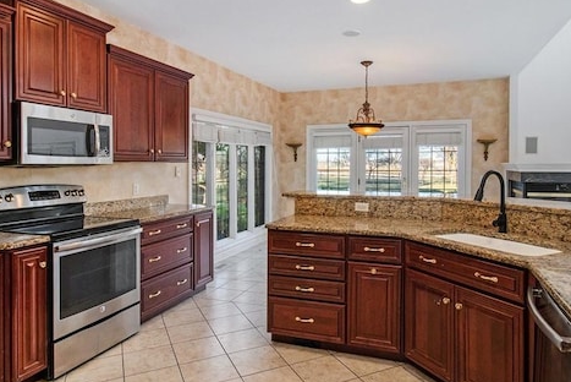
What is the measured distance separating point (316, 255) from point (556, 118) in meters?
5.01

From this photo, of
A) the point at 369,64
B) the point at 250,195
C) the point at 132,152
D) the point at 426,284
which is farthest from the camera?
the point at 250,195

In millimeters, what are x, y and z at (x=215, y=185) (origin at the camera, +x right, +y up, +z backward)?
(-921, 77, -5436)

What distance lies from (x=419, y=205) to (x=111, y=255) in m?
2.33

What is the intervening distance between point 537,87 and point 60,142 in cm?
618

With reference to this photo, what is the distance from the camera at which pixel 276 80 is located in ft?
20.5

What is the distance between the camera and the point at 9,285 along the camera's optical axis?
7.60 feet

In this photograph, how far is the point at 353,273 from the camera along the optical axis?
279 cm

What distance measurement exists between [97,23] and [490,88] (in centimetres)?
539

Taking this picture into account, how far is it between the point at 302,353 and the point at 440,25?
10.3ft

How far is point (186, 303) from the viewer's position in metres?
3.98

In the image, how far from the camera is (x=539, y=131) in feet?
19.2

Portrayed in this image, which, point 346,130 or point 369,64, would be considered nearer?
point 369,64

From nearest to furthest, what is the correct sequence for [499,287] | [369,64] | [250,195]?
[499,287], [369,64], [250,195]

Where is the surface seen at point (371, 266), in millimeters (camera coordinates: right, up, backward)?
(576, -502, -2732)

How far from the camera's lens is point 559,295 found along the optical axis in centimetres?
145

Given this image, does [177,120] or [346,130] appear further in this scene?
[346,130]

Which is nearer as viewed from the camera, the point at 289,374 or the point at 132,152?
the point at 289,374

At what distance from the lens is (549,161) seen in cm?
585

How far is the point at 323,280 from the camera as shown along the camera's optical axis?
2.87m

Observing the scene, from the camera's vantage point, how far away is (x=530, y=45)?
4.38 meters

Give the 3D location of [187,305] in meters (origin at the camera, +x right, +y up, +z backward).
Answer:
(-0.92, -1.08, -3.92)

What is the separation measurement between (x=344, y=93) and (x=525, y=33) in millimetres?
3212
